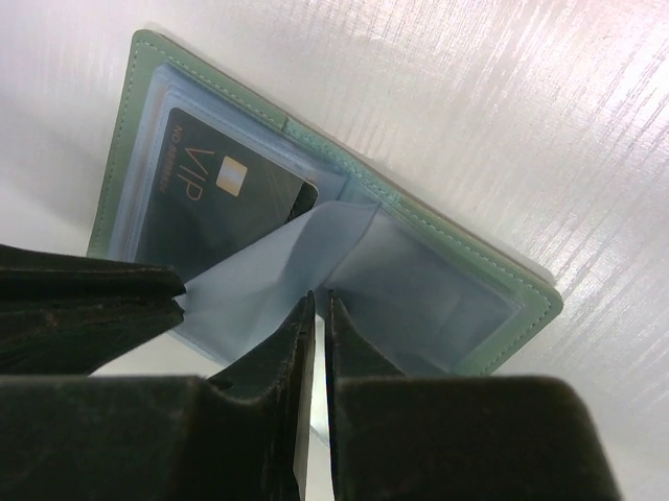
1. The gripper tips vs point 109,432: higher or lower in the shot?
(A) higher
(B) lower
(A)
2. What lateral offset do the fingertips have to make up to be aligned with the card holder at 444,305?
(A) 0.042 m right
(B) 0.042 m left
(A)
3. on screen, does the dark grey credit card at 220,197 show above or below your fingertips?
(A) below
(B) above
(B)
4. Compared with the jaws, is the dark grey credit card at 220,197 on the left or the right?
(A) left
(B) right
(A)
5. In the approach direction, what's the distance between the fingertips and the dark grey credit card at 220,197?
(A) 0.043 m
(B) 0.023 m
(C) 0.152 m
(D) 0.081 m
(B)
